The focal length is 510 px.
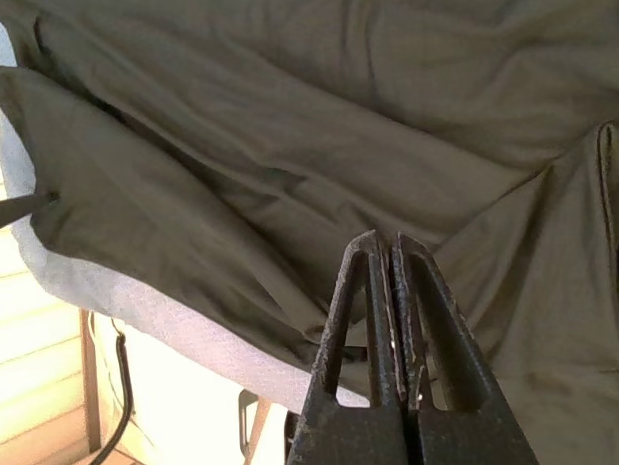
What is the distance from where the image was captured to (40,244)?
662 millimetres

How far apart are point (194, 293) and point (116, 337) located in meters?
1.29

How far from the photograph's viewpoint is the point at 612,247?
0.26 metres

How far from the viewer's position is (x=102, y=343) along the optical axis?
1.70 meters

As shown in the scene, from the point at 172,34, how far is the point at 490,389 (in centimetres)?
43.3

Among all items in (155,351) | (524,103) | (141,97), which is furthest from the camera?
(155,351)

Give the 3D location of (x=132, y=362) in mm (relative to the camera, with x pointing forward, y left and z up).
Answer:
(1620, 556, -411)

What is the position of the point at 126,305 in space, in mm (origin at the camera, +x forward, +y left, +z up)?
(578, 204, -82)

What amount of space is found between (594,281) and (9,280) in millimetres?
1558

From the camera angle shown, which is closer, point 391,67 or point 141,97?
point 391,67

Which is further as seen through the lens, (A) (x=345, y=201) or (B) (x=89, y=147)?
(B) (x=89, y=147)

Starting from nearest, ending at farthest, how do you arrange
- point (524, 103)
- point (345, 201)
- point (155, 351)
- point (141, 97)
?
point (524, 103)
point (345, 201)
point (141, 97)
point (155, 351)

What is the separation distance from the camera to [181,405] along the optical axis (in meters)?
1.51

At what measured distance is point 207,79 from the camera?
42.5cm

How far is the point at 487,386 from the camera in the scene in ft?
0.25

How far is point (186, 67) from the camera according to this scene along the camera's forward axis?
1.425 ft

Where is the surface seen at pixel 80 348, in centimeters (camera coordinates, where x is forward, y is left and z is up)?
(168.8, 74.7, -38.1)

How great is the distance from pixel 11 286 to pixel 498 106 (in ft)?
4.99

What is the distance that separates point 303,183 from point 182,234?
0.449 ft

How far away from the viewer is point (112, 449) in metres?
1.74

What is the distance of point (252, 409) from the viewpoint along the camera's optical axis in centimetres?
102.4

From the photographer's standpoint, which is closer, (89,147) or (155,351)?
(89,147)

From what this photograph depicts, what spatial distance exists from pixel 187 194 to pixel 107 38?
0.539 feet
